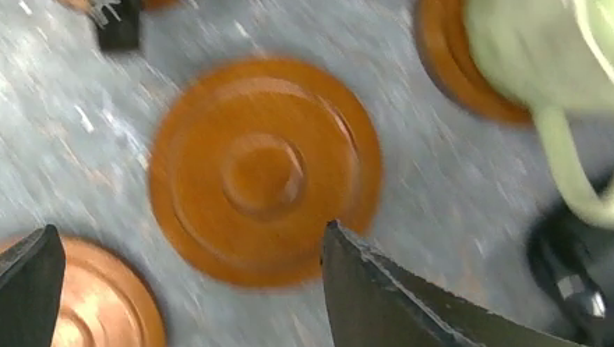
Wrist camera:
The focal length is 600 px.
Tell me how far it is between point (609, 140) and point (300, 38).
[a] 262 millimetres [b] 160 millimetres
b
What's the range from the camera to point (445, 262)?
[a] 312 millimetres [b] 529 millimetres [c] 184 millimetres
a
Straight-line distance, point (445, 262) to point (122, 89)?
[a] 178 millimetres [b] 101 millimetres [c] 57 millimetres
a
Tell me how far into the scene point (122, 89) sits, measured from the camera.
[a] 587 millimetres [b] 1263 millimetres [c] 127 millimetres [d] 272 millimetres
d
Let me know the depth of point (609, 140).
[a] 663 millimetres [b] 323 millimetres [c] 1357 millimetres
b
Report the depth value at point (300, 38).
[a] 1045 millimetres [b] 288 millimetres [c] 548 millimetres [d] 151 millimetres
b
